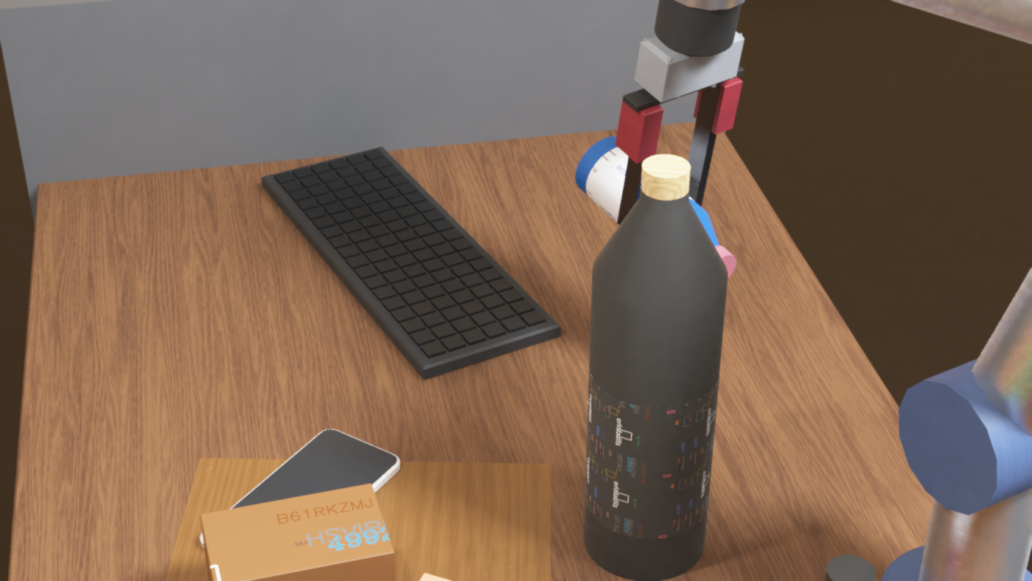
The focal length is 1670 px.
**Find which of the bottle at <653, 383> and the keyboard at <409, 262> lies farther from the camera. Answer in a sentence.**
The keyboard is the farther one.

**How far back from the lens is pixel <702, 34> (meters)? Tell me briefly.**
Somewhere near 1.2 m.

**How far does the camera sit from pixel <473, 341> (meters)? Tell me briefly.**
Maybe 1.4 m.

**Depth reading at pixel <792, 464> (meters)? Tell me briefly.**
Roughly 1.3 m from the viewpoint.

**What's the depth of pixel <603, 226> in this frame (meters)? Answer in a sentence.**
The camera is 1.6 m from pixel <603, 226>.

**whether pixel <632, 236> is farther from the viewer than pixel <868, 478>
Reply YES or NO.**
NO

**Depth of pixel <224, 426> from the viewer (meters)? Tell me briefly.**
1.3 m or so.

